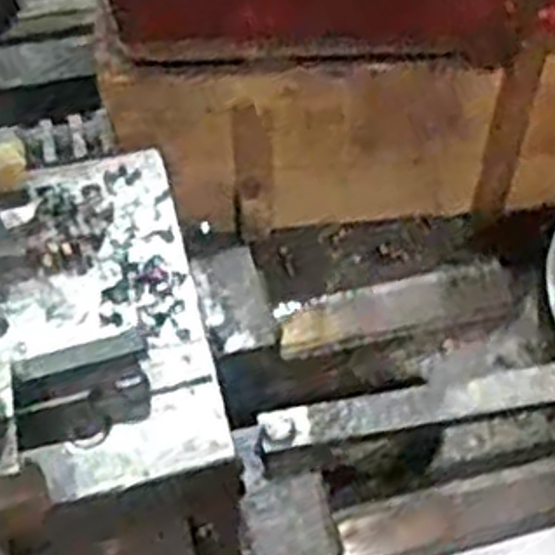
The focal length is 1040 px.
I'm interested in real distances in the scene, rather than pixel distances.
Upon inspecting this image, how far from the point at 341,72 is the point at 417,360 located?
7.21 inches

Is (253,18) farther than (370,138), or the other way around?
(370,138)

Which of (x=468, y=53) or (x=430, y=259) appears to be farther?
(x=430, y=259)

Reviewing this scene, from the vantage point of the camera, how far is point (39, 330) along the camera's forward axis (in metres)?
0.475

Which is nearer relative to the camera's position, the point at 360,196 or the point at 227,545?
the point at 227,545

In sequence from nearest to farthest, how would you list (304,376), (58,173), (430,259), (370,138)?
(58,173), (304,376), (370,138), (430,259)

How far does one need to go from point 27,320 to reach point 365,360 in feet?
0.649

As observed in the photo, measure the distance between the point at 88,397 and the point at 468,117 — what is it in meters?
0.341

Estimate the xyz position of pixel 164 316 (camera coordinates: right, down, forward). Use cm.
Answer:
(-5.0, 1.7, 48.0)

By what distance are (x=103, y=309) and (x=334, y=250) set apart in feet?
0.973

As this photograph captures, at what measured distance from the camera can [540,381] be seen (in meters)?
0.508

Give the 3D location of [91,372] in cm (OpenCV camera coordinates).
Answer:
(-7.6, 3.9, 44.2)

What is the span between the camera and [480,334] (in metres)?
0.582

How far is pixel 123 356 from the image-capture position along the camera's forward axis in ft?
1.454

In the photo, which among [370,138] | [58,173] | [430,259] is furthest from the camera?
[430,259]

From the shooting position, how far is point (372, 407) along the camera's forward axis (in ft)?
1.634

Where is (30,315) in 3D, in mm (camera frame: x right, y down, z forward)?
(-110, 16, 482)

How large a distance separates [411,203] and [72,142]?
27.4cm

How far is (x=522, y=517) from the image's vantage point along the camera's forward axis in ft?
1.709

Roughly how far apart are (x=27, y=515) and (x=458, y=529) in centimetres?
21.0

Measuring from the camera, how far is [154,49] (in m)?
0.602

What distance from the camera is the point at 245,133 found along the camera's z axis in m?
0.666

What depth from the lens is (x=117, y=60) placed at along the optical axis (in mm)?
612
